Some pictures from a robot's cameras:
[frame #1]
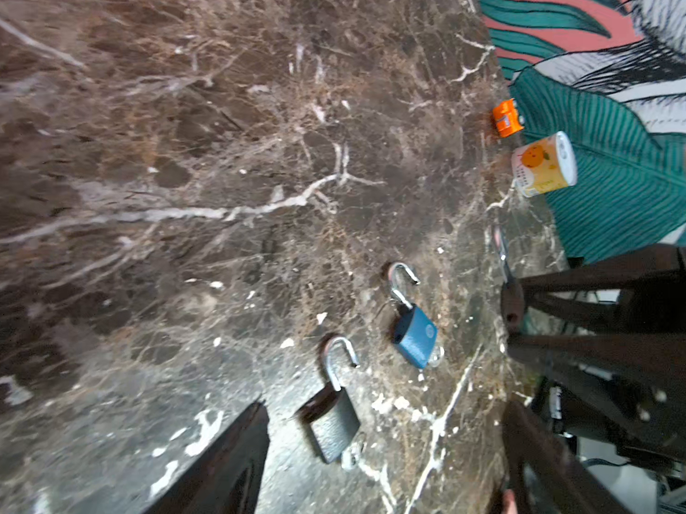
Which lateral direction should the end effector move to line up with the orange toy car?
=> Right
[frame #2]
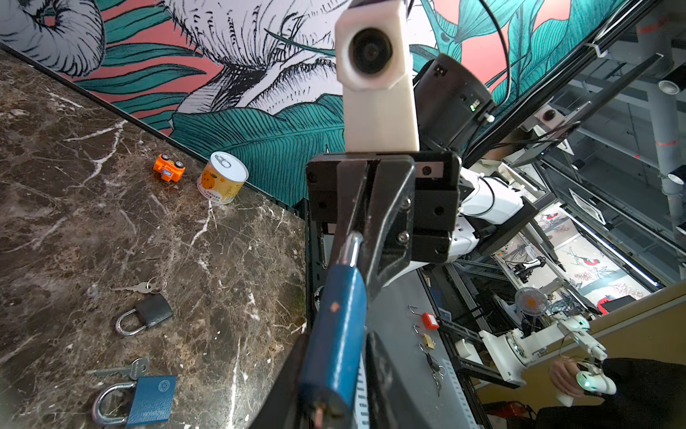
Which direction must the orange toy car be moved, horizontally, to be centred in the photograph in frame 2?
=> Right
